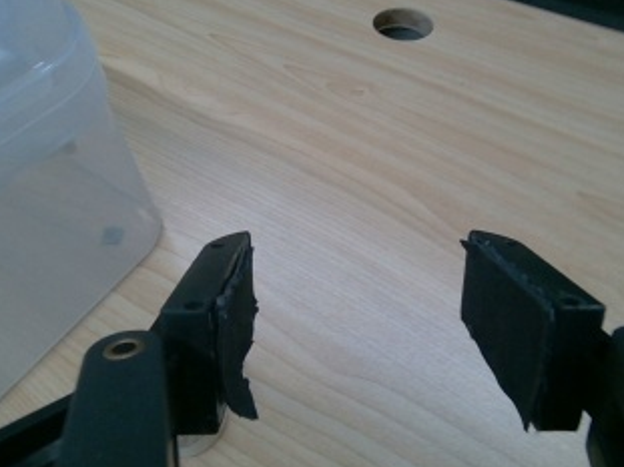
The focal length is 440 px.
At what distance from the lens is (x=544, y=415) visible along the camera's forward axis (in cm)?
7.1

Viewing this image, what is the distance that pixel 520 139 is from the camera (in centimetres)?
27.9

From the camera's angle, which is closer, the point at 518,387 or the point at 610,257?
the point at 518,387

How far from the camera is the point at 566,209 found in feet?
0.808

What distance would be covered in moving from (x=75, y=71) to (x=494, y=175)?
22.3cm

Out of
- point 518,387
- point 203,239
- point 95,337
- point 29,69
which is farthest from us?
point 203,239

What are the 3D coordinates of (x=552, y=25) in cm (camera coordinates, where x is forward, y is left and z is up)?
(35.4, -20.0, 17.3)

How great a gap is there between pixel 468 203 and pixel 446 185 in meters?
0.017

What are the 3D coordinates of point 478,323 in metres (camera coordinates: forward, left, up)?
(0.090, -0.035, -0.019)

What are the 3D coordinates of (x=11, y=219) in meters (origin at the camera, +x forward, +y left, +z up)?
(0.156, 0.107, 0.005)

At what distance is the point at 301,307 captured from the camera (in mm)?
215

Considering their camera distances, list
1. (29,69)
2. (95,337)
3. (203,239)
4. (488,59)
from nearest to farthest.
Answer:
(29,69) < (95,337) < (203,239) < (488,59)

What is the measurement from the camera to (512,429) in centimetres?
18.1

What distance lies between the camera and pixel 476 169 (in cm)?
26.5

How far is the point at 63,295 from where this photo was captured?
0.198m

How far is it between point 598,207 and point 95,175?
26.3 cm

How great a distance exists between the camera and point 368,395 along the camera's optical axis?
19.0 centimetres

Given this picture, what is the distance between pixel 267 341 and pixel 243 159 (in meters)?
0.120

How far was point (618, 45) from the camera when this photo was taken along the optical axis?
336mm

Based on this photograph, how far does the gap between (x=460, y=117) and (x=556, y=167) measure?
0.226 ft

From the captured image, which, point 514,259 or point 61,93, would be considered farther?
point 61,93

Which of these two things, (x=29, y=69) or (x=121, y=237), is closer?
(x=29, y=69)

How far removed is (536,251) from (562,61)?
18.5 centimetres
